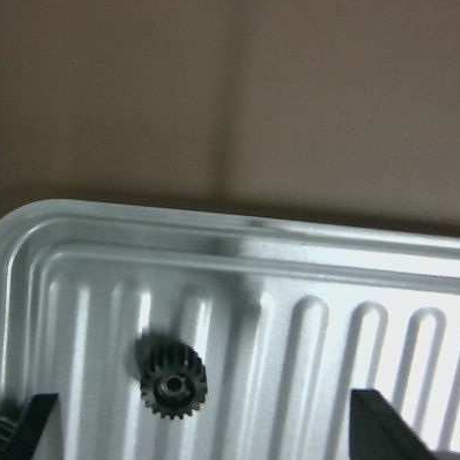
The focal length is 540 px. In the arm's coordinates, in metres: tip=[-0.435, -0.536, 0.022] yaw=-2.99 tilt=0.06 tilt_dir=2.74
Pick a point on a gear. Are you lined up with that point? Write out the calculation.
Gear: at (172, 371)
Where the gripper would land: (198, 393)
Offset right in the picture: about -0.008 m
Offset up in the picture: about 0.007 m
Picture right, in the arm's axes = (cos(yaw), sin(yaw)) = (cos(-2.99), sin(-2.99)) = (-0.989, -0.151)
Picture up, in the arm's axes = (-sin(yaw), cos(yaw)) = (0.151, -0.989)
Move = offset right * picture right + offset up * picture up = -0.008 * (-0.989, -0.151) + 0.007 * (0.151, -0.989) = (0.009, -0.006) m
New position = tip + move = (-0.435, -0.536) + (0.009, -0.006) = (-0.426, -0.542) m
Length of the move = sqrt(0.009^2 + (-0.006)^2) = 0.011 m
Lined up (within 0.02 m)? 0.011 < 0.02, so yes
